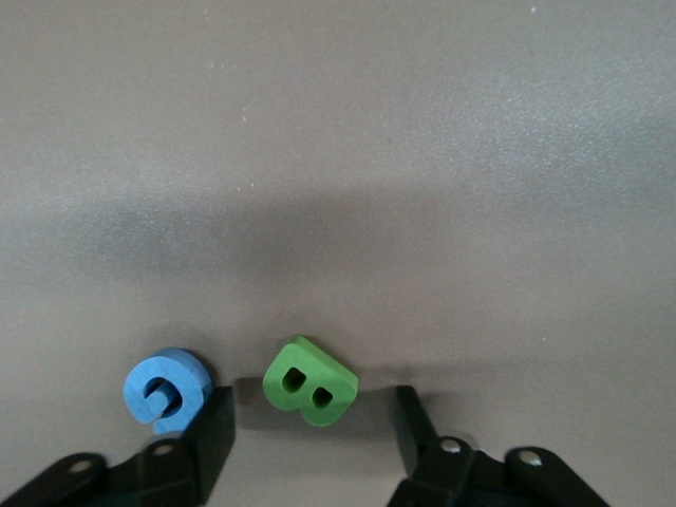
Q1. What distance is there between the spot at pixel (642, 485) and the spot at pixel (641, 217)? Use cm.
A1. 9.5 cm.

Q2. What's the z-distance of the spot at pixel (646, 437) from the camera? Use cm.
A2. 14.1 cm.

Q3. Is the spot at pixel (641, 217) more distant from the camera than 9 cm? Yes or no?
A3. Yes.

Q4. what is distance of the spot at pixel (385, 42) to the camera
Use cm.
A4. 13.2 cm.

Q5. Please verify whether the lens is less than 6.7 cm from the spot at pixel (642, 485). Yes or no?
A5. No.

Q6. What is the distance between the camera and the spot at pixel (378, 95)? Use cm.
A6. 13.5 cm.

Q7. I want to know how far the spot at pixel (473, 306) is from the camera. Use cm.
A7. 14.1 cm.

